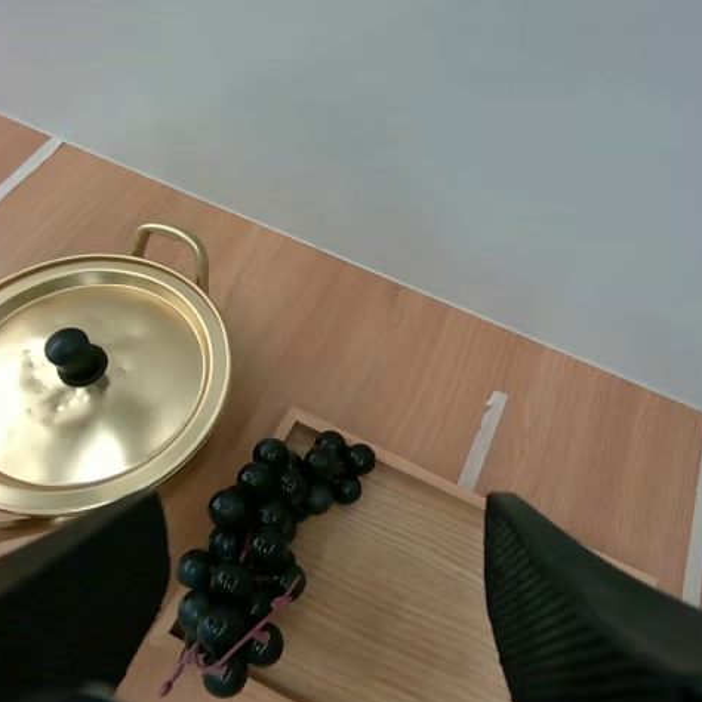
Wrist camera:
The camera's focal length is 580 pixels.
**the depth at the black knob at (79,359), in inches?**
Around 12.3 in.

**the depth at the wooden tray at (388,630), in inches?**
Around 13.4 in.

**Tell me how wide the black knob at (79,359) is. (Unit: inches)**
Around 1.3 in.

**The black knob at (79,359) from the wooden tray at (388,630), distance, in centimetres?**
Around 23.6 cm.

